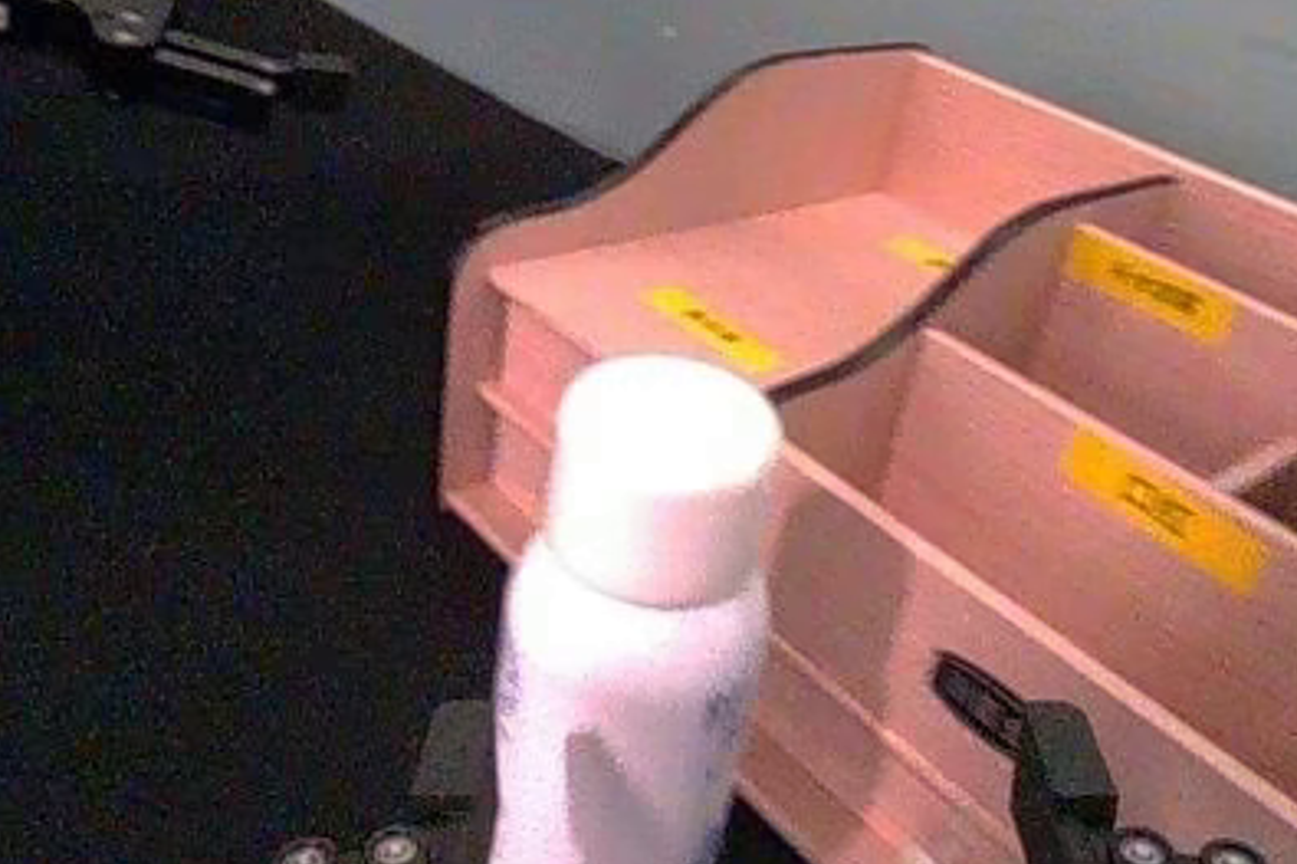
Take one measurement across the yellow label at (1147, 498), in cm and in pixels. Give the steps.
Real size ≈ 5.0 cm
Edge pixels: (1067, 447), (1260, 572)
Size in pixels = √((1260 − 1067)² + (572 − 447)²) = 230 px
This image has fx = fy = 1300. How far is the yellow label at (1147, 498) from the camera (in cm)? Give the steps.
Depth = focal length × real size / size in pixels = 1300 × 5.0 / 230 = 28.3 cm
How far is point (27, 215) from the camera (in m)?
0.541
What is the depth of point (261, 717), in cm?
32.4
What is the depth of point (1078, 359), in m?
0.371
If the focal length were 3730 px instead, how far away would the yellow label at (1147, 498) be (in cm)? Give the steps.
Depth = focal length × real size / size in pixels = 3730 × 5.0 / 230 = 81.1 cm
